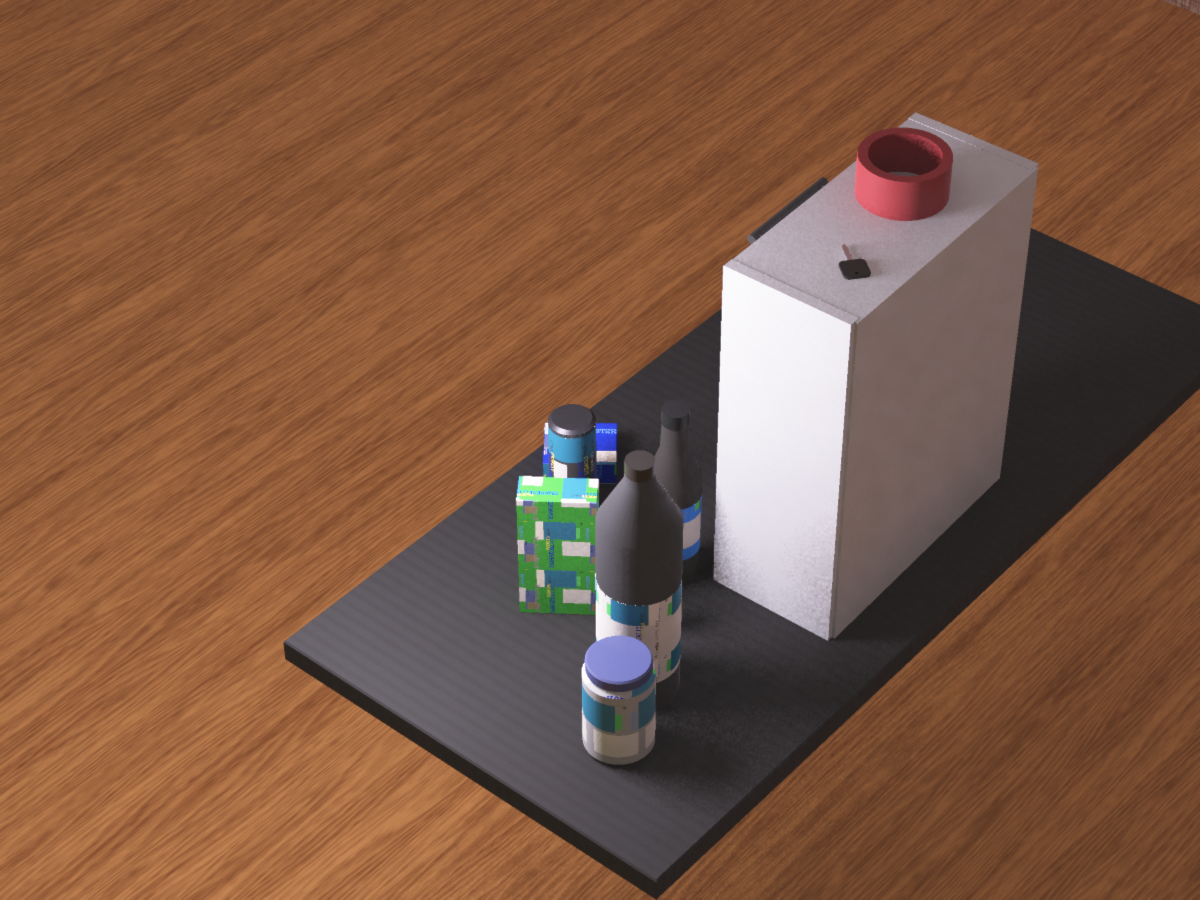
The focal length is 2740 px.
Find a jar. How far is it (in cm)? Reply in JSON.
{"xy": [618, 700], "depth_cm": 273.4}
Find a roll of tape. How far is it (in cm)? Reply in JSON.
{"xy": [898, 189], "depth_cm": 275.9}
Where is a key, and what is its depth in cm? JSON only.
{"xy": [853, 266], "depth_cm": 272.1}
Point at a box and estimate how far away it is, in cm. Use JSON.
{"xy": [557, 544], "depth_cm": 290.2}
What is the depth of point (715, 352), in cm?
330.9
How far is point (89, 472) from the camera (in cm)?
451.9
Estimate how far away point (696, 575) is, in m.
3.008
